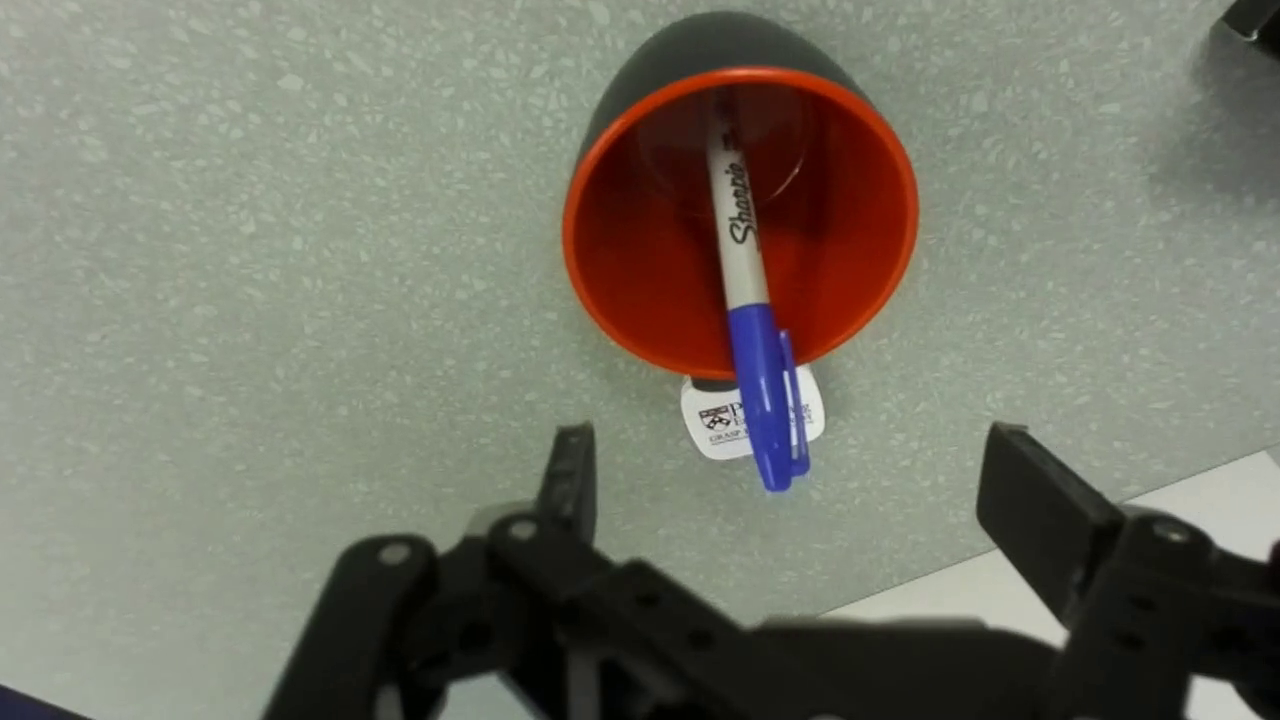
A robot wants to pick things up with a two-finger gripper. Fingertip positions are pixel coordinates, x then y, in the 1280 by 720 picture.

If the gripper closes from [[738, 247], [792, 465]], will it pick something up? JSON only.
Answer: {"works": true}

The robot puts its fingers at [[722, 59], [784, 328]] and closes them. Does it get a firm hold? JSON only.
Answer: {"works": false, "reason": "too_narrow"}

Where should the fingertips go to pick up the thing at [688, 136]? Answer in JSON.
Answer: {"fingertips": [[555, 329], [839, 383]]}

